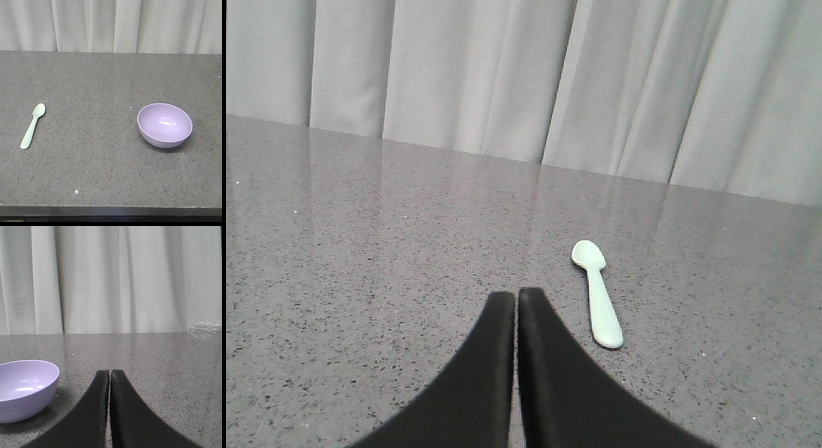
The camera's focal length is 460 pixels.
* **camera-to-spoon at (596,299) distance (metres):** 0.375
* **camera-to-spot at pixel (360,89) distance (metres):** 0.752
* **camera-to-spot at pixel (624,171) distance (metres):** 0.804
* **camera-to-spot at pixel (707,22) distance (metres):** 0.738
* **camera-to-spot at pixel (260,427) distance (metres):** 0.226
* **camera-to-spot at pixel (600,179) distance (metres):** 0.759
